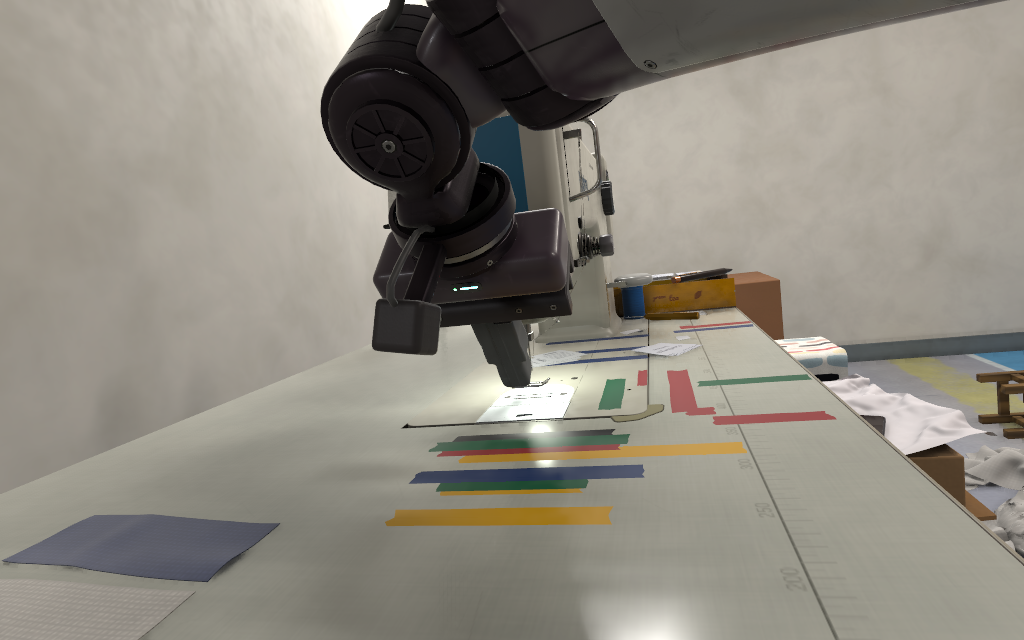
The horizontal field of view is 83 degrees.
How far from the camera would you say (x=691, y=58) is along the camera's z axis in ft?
0.54

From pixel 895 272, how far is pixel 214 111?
338.6 cm

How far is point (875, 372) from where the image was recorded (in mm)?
3045

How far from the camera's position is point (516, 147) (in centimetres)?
40.7

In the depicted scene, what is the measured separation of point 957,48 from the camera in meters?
2.98

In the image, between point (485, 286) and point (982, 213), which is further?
point (982, 213)

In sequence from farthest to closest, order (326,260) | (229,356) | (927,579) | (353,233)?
(353,233)
(326,260)
(229,356)
(927,579)

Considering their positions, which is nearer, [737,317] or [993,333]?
[737,317]

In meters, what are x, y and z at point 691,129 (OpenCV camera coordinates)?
(1.029, -1.092, 3.326)

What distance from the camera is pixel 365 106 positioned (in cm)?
23.7

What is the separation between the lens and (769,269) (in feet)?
10.96

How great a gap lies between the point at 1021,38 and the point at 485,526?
3990 millimetres

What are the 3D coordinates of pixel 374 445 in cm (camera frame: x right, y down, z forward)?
(-9.4, 8.6, 39.8)

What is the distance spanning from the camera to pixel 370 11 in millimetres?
1968

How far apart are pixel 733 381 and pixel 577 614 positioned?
0.29 metres

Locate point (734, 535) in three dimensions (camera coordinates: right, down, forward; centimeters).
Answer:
(8.7, 8.4, 22.7)

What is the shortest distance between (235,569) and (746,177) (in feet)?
11.48

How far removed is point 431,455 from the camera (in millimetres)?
363

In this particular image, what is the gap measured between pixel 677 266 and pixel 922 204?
1.30 metres

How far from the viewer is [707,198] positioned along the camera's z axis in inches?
132.32

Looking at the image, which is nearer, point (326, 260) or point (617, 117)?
point (326, 260)

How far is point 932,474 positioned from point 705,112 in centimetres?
293.9

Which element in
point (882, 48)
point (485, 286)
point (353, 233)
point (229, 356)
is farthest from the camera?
point (882, 48)
